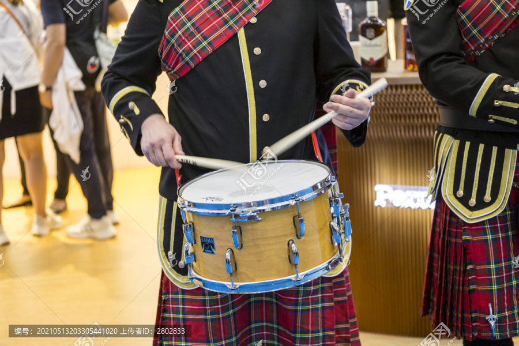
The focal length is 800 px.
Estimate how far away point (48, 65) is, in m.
4.102
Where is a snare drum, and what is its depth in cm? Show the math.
Location: (263, 226)
Endpoints: (185, 236), (348, 215)
Span in pixels = sqrt((348 - 185)**2 + (236 - 215)**2) = 164 px
Real span ~ 37.2 cm
Distance = focal length * real span / span in pixels = 800 * 37.2 / 164 = 181.5 cm
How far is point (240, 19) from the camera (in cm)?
197.5
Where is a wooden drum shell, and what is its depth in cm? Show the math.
Location: (265, 242)
Endpoints: (195, 255), (331, 230)
Span in pixels = sqrt((331 - 195)**2 + (255 - 230)**2) = 138 px
Real span ~ 31.2 cm
Distance = focal length * real span / span in pixels = 800 * 31.2 / 138 = 180.9 cm
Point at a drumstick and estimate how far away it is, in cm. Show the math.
Location: (319, 121)
Endpoints: (272, 151), (386, 81)
Span in pixels = sqrt((386 - 272)**2 + (151 - 81)**2) = 134 px
Real span ~ 32.1 cm
Distance = focal length * real span / span in pixels = 800 * 32.1 / 134 = 191.6 cm
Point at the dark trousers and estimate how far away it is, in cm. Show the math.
Location: (93, 154)
Endpoints: (89, 89), (97, 217)
Span in pixels = sqrt((97 - 89)**2 + (217 - 89)**2) = 128 px
Real span ~ 71.8 cm
Distance = focal length * real span / span in pixels = 800 * 71.8 / 128 = 448.8 cm
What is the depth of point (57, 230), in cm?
476.2
